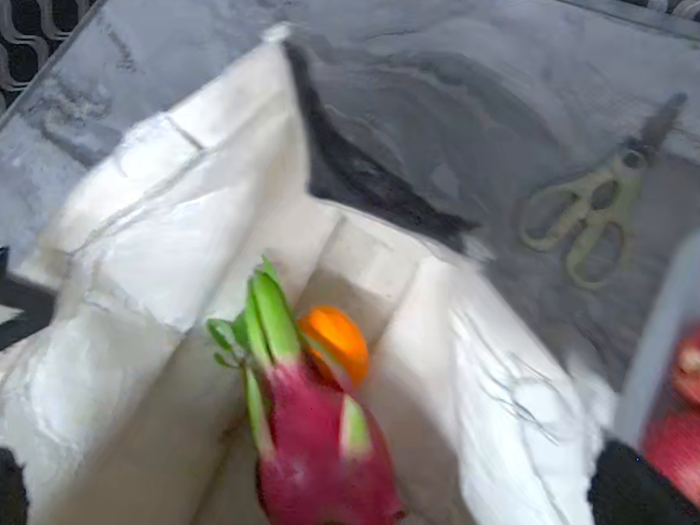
Question: Let me know the depth of the orange seen at (336, 344).
Answer: Approximately 442 mm.

Question: What's the camera's distance to the surface at (321, 510)?
Answer: Approximately 365 mm.

Question: What distance is there between the orange seen at (336, 344) and the surface at (35, 371)?
Answer: Approximately 206 mm.

Question: The surface at (383, 69): less than 300 mm from camera? (Y/N)
Answer: N.

Question: What's the z-distance of the surface at (35, 371) from the camera?
Answer: Approximately 303 mm.

Question: What's the depth to the surface at (509, 99)?
Answer: Approximately 541 mm.

Question: distance from camera to the surface at (471, 216)?
Answer: Approximately 511 mm.

